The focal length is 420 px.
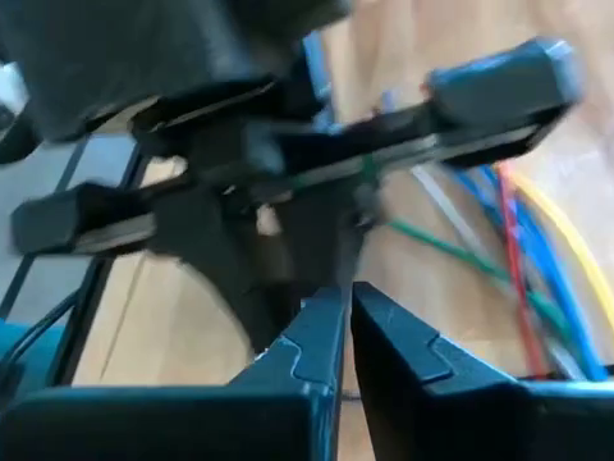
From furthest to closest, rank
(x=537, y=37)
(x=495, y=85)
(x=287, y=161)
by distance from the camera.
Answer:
(x=537, y=37)
(x=287, y=161)
(x=495, y=85)

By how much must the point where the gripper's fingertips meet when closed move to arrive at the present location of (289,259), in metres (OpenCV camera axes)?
(-0.017, -0.010, 0.018)

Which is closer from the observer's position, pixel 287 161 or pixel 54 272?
pixel 287 161

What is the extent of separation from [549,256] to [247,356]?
13.4 centimetres

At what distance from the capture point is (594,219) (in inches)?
6.57

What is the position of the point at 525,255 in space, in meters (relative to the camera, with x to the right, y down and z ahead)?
(0.089, 0.010, 0.167)

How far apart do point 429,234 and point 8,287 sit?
71.92 inches

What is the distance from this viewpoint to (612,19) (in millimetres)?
220

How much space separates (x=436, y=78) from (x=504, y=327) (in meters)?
0.101

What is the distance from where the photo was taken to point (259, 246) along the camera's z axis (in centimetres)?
13.9

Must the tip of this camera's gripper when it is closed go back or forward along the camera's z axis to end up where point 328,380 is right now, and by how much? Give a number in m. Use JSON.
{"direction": "back", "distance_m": 0.051}

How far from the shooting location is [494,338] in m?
0.156

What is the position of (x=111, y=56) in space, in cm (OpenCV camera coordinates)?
(-3.6, -3.2, 7.6)

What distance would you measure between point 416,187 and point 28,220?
162mm

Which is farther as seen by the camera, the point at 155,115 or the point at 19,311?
the point at 19,311

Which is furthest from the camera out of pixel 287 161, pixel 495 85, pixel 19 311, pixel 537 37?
pixel 19 311

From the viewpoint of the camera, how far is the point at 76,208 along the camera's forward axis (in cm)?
13.5

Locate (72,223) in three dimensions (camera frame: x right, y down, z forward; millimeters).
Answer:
(-76, -2, 135)

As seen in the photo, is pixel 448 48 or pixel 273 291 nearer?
pixel 273 291

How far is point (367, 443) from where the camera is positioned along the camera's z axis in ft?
0.495

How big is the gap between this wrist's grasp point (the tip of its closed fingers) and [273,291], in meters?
0.036

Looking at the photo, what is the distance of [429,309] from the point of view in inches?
6.69

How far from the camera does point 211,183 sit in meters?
0.120

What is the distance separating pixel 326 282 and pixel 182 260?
4.7cm

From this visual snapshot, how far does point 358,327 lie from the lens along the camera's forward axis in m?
0.089

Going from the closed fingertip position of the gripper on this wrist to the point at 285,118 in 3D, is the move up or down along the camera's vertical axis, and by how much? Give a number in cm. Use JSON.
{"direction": "up", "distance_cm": 5.1}

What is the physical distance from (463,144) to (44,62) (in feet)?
0.342
